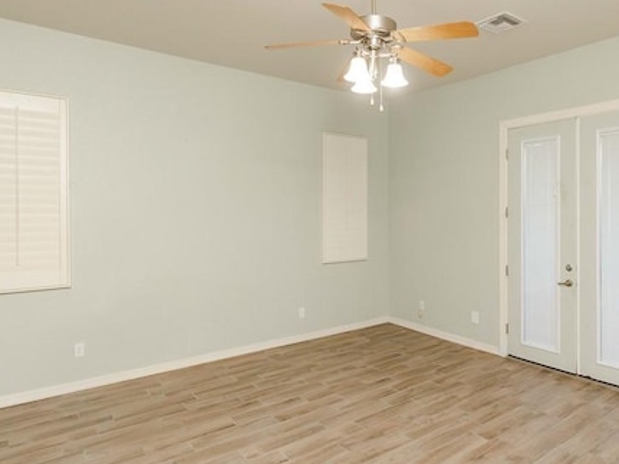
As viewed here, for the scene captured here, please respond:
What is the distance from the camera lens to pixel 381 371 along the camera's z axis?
4.26 m

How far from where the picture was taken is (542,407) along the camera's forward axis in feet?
11.1

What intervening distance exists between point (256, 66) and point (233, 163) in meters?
0.98

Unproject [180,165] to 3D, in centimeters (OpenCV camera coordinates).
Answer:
(-121, -62, 446)

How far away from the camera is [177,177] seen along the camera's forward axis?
4.45 meters

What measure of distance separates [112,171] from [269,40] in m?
1.76

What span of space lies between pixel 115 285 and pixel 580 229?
4130 millimetres

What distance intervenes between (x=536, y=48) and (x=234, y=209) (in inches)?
126

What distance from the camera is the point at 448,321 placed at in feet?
17.1

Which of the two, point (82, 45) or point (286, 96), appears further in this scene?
point (286, 96)

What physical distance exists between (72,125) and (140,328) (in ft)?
5.99

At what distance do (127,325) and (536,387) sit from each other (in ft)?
11.9

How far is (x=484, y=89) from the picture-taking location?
186 inches

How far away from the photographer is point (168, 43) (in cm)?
409

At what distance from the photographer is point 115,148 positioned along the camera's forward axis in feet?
13.5

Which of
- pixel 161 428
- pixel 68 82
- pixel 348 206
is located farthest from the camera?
pixel 348 206

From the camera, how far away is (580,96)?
388 cm

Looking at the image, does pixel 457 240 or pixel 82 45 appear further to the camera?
pixel 457 240

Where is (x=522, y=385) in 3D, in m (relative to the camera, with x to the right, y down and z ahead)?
(1.83, 1.32, 3.82)

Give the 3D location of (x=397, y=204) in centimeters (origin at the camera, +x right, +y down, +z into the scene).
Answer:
(115, -35, 590)

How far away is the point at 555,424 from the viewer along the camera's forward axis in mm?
3099

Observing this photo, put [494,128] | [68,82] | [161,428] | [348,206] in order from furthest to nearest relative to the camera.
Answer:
[348,206] → [494,128] → [68,82] → [161,428]
